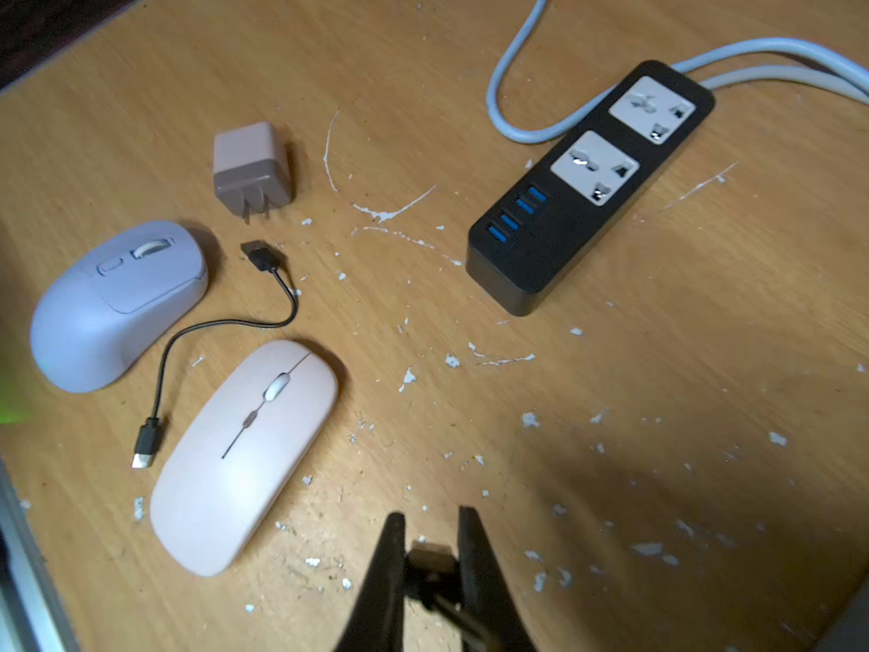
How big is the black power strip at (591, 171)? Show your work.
Physical size ≈ 16.1 cm
Edges: (483, 287), (683, 75)
Size in the image = sqrt((683 - 483)^2 + (287 - 75)^2) = 291 px
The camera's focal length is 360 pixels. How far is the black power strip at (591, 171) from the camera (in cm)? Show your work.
Depth = focal length * physical size / size in the image = 360 * 16.1 / 291 = 19.9 cm
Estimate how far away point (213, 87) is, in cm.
28.5
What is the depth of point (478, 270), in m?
0.202
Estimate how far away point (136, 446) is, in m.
0.200
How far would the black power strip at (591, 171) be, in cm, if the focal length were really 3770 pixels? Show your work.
Depth = focal length * physical size / size in the image = 3770 * 16.1 / 291 = 208.6 cm
